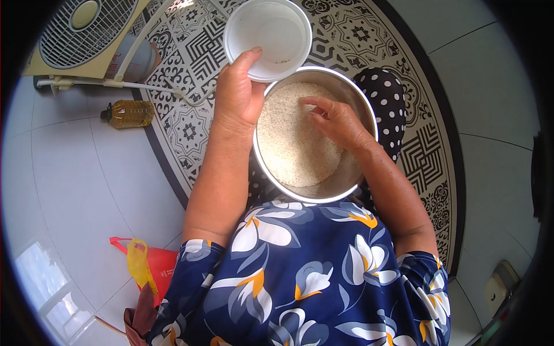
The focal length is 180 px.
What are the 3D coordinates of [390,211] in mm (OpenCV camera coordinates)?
(191, 56, 242)

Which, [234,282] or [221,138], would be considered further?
[221,138]

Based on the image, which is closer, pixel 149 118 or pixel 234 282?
pixel 234 282

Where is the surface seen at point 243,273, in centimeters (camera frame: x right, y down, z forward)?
(-3.6, 11.7, 19.1)

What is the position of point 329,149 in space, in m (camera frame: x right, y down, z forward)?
(0.132, -0.065, 0.400)

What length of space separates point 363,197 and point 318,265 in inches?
7.93

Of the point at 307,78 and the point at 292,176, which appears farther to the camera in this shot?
the point at 292,176

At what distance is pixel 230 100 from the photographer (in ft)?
0.648

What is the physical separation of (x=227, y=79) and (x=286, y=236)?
0.692ft

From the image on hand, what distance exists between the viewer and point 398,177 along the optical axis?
0.236 metres

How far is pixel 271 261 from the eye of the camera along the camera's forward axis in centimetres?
20.3

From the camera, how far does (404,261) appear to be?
0.186m

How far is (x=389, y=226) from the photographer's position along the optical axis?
0.243 metres

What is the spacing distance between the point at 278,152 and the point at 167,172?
33.36 inches

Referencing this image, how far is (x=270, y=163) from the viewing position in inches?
13.95

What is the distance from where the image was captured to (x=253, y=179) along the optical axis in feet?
1.326

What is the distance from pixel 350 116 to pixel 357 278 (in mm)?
241

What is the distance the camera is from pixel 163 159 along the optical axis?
901 millimetres

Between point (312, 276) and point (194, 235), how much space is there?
0.587ft

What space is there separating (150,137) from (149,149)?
7.2cm

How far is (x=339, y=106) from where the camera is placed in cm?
26.5

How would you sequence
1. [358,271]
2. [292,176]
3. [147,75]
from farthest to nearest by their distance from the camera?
1. [147,75]
2. [292,176]
3. [358,271]

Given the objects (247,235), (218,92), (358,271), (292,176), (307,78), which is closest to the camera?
(358,271)
